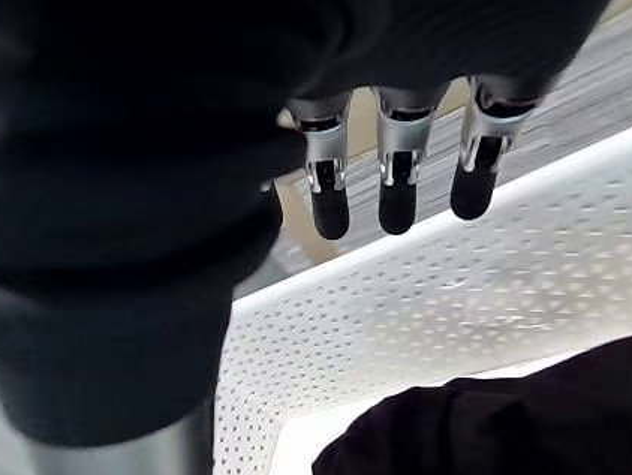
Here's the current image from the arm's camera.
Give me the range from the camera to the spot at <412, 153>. 18.9 centimeters
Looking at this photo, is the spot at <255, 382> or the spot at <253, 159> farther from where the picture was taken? The spot at <255, 382>
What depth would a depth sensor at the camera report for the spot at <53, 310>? 6.2 centimeters
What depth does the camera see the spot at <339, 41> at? 6.9 centimeters
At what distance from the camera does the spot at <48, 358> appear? 6.6 centimeters
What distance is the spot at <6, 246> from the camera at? 6.0 centimeters
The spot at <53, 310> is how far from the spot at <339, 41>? 5.3 centimeters
